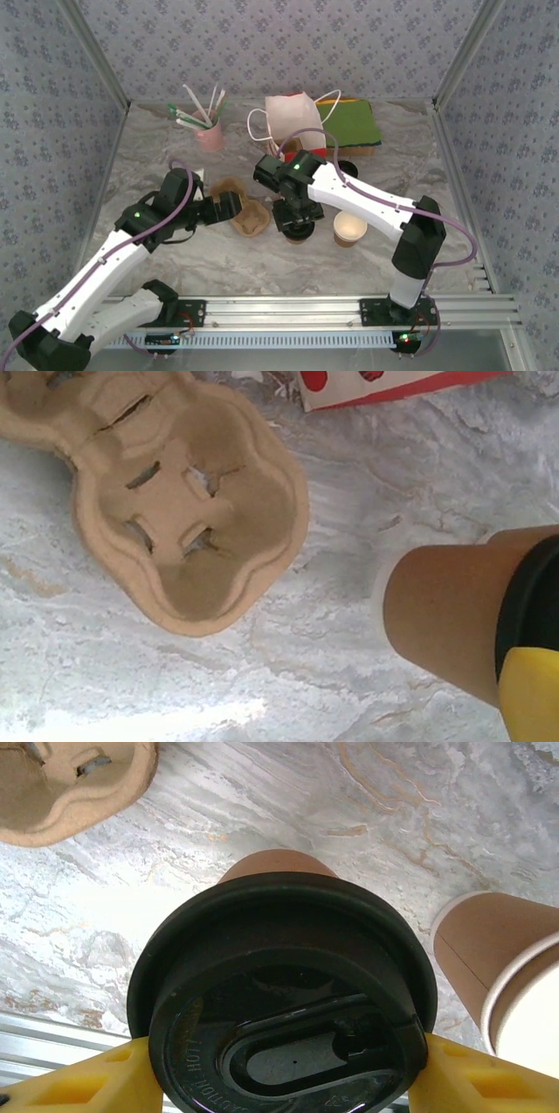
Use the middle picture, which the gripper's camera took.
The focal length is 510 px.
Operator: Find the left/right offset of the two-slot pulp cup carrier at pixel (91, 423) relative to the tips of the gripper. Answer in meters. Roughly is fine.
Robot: Around 0.06 meters left.
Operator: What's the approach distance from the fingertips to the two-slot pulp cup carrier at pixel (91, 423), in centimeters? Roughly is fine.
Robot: It's 13 centimeters.
